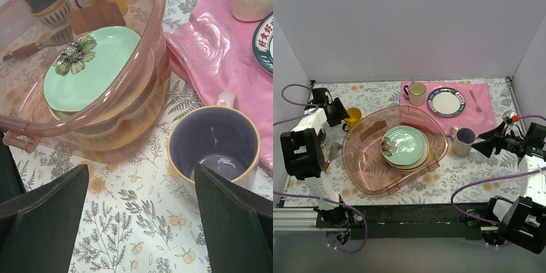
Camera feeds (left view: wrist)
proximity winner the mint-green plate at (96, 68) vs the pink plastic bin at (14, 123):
the pink plastic bin
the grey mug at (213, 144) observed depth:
282 mm
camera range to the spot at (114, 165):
382 mm
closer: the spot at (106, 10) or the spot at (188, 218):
the spot at (188, 218)
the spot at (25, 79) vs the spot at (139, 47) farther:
the spot at (25, 79)
